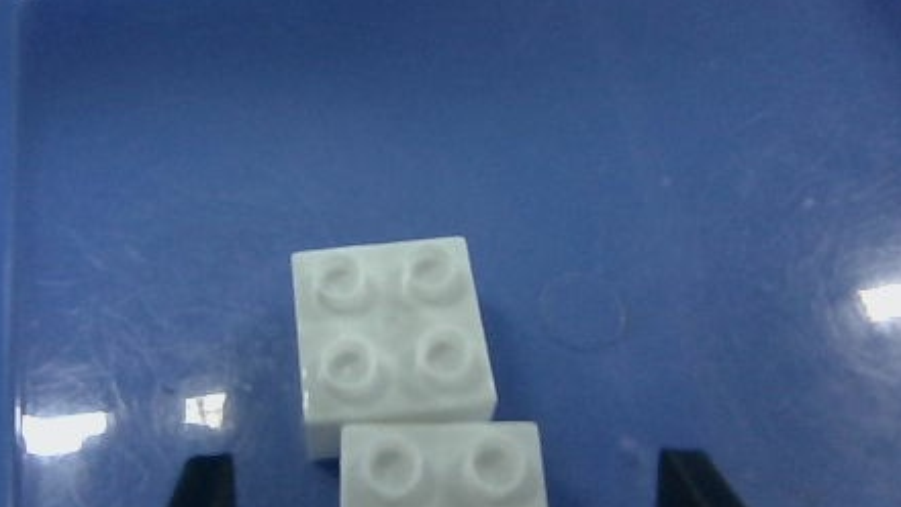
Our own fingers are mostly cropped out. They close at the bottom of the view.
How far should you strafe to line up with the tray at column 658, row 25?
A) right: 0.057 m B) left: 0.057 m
A)
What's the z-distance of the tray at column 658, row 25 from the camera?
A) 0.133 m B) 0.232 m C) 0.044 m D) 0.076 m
B)
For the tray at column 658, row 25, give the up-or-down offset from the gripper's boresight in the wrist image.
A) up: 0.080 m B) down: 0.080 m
A)
